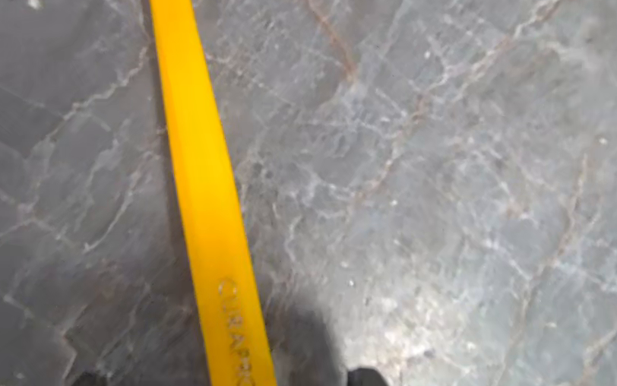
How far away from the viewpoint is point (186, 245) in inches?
4.00

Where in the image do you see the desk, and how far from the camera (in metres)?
(403,345), 0.115 metres

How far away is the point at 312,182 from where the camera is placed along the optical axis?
0.11m

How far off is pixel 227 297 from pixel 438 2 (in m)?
0.07

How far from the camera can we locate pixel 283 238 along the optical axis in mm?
107

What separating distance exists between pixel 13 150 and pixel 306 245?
0.06 meters

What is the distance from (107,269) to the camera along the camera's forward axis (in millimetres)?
98

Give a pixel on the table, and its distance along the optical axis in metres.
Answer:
(514, 68), 0.117 metres

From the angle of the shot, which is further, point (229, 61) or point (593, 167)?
point (593, 167)

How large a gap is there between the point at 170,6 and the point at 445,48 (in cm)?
5.9

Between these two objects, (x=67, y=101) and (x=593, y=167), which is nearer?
(x=67, y=101)

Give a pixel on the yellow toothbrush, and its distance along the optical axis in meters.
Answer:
(198, 160), 0.096 meters

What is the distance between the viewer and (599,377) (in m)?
0.13

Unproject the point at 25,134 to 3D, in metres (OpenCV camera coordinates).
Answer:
(-0.055, -0.010, 0.092)

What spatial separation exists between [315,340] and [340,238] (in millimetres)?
20

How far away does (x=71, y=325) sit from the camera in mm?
97

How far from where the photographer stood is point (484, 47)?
0.12 metres

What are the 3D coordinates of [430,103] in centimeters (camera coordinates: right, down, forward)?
(2.5, -1.8, 11.3)

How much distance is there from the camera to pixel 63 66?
92 millimetres

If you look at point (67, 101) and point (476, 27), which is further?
point (476, 27)
